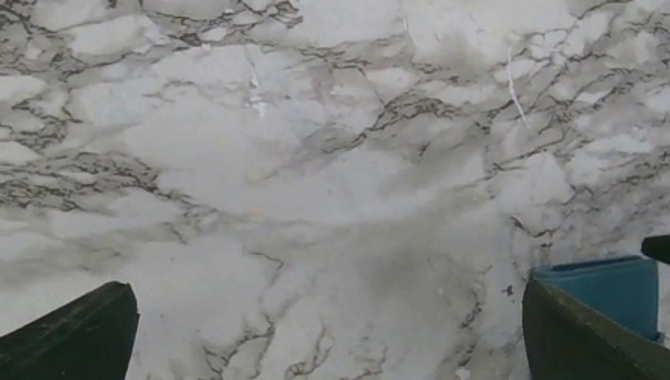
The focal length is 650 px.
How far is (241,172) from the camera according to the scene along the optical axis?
0.271 meters

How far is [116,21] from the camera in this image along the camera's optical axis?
0.831ft

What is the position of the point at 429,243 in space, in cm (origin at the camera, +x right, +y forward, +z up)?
(4.5, 30.3, -2.5)

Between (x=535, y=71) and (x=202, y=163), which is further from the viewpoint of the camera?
(x=535, y=71)

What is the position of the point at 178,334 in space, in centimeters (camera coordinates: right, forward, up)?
(-6.3, 26.4, -5.8)

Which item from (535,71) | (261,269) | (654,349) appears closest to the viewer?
(654,349)

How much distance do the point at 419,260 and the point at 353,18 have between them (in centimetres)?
11.2

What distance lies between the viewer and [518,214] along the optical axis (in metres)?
0.320

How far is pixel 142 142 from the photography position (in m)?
0.258

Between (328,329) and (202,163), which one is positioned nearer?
(202,163)

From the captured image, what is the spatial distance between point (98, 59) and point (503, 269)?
0.673 feet

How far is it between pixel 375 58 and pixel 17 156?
5.91 inches

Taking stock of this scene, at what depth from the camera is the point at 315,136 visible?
0.282 m

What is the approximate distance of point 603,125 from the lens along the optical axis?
1.105 feet

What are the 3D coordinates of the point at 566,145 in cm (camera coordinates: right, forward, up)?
(11.8, 32.9, 2.2)

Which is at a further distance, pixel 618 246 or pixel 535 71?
pixel 618 246

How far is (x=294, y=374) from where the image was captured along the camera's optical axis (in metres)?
0.282

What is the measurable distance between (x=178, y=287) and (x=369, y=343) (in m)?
0.089

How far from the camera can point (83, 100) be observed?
0.820ft

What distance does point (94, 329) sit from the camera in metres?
0.124

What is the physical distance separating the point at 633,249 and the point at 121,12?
27.9 cm

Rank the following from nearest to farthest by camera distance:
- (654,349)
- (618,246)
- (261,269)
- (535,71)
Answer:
(654,349) → (261,269) → (535,71) → (618,246)

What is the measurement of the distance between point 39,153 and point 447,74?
0.177 meters
